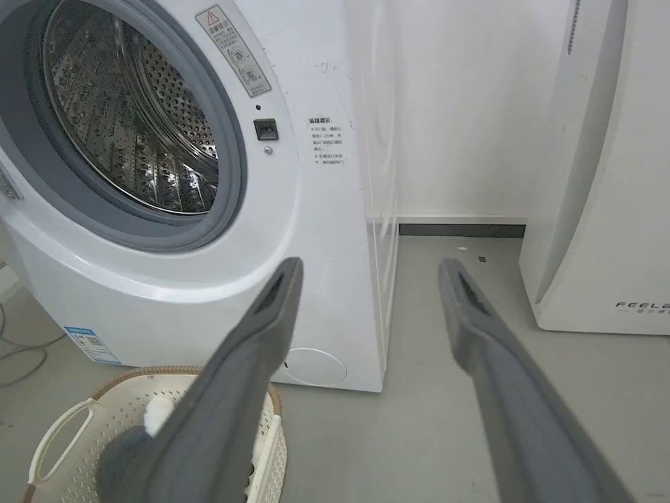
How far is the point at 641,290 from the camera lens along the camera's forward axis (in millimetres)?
525

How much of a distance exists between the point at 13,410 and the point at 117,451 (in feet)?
1.33

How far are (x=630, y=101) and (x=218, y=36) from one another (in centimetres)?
46.1

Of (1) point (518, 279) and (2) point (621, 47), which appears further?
(1) point (518, 279)

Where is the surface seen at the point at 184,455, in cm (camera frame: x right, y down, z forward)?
(-2.5, 3.4, 5.8)

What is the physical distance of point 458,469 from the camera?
19.69 inches

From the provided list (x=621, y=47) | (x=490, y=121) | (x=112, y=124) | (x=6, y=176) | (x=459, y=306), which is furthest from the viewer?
(x=490, y=121)

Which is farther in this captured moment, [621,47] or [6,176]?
[6,176]

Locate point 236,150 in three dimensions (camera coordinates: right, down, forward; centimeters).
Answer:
(-10.7, -11.0, 38.2)

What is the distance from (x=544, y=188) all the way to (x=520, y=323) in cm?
27.7

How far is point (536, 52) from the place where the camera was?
0.64 metres

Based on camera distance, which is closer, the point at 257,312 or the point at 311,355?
the point at 257,312

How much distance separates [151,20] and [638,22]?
19.58 inches

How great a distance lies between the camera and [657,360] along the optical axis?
1.848 feet

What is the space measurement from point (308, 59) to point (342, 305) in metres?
0.30

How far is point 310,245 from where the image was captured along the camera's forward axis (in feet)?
1.36

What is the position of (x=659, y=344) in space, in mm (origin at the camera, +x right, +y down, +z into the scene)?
(610, 177, 584)

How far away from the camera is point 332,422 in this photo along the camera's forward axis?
0.59 meters

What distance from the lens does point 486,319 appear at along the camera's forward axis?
8.4 centimetres

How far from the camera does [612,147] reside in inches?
15.95

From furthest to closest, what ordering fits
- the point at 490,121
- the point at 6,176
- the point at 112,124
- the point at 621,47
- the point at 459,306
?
the point at 490,121 → the point at 112,124 → the point at 6,176 → the point at 621,47 → the point at 459,306

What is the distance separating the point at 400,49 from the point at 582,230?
501mm

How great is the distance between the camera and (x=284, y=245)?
0.43 meters
